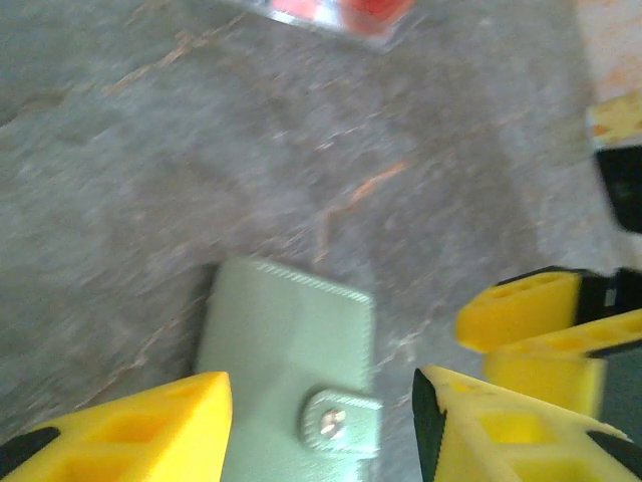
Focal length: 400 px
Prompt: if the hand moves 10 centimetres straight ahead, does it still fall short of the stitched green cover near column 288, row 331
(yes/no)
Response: No

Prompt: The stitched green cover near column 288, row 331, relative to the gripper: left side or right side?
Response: Left

